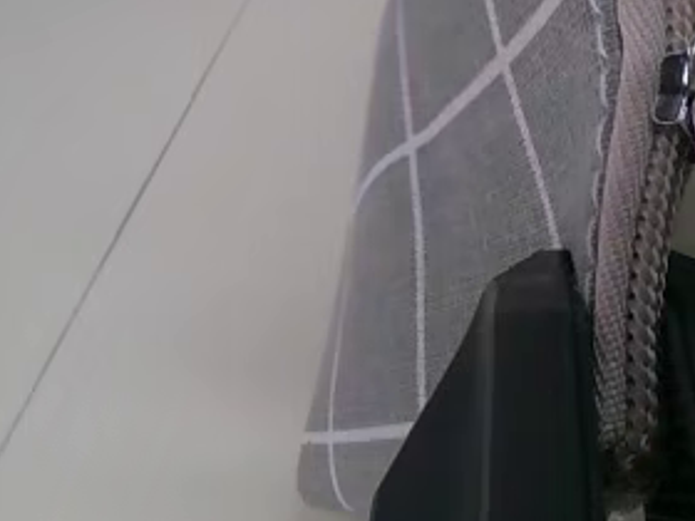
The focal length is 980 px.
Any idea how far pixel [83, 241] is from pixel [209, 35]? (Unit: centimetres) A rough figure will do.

8 centimetres

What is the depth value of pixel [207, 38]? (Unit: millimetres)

That's 320 millimetres.

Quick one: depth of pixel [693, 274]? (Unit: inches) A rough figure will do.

About 3 inches.

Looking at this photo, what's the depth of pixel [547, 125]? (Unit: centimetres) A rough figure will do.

10 centimetres from the camera.

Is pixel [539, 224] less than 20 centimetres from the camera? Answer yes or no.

Yes

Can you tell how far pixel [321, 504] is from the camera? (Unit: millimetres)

Around 172 millimetres.

